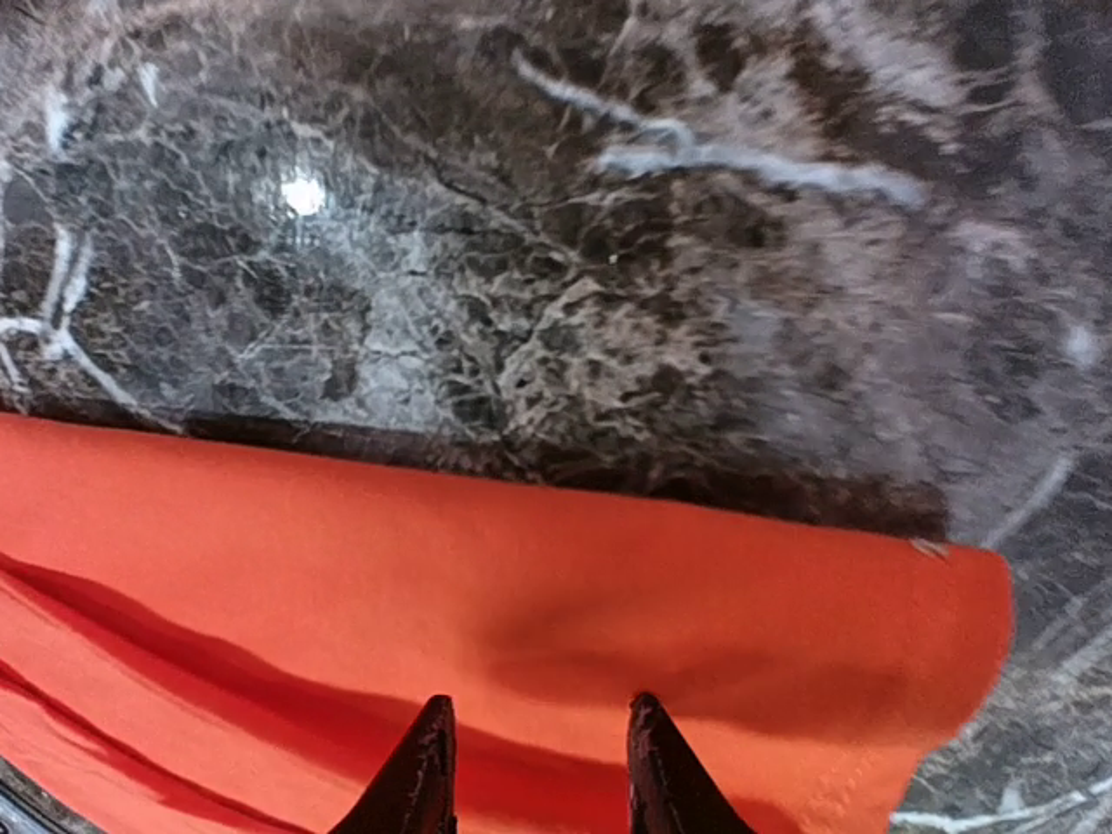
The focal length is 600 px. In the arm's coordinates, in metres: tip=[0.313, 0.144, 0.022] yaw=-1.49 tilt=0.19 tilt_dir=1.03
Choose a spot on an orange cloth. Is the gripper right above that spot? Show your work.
Orange cloth: at (233, 621)
Spot straight below the gripper: (546, 701)
Gap right in the image ≈ -0.067 m
Gap up in the image ≈ 0.004 m
Image right, in the arm's axes = (cos(yaw), sin(yaw)) = (cos(-1.49), sin(-1.49)) = (0.081, -0.997)
Image up, in the arm's axes = (-sin(yaw), cos(yaw)) = (0.997, 0.081)
Move = gap right × image right + gap up × image up = -0.067 × (0.081, -0.997) + 0.004 × (0.997, 0.081) = (-0.001, 0.067) m
Goal = tip + move = (0.313, 0.144) + (-0.001, 0.067) = (0.312, 0.211) m
Length of the move = √((-0.001)² + 0.067²) = 0.067 m
Lined up (within 0.02 m)? 0.067 ≥ 0.02, so no
